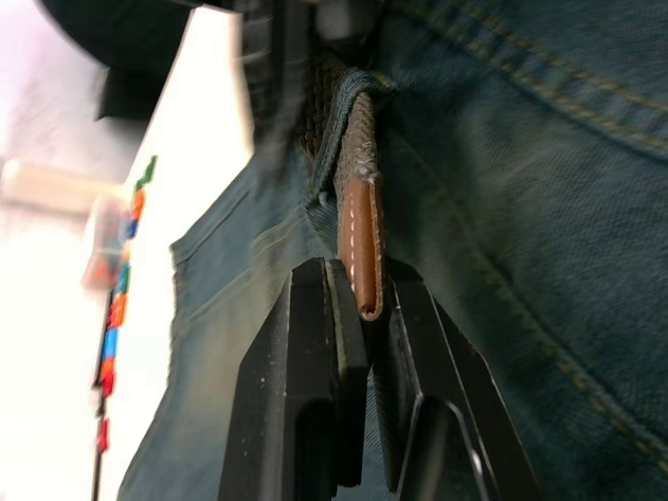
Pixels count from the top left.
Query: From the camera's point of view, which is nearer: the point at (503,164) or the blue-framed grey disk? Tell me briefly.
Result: I'd need a view that shows the blue-framed grey disk, and this one doesn't.
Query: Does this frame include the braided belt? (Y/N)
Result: Y
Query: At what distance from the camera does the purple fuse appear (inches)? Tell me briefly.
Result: I don't see a purple fuse.
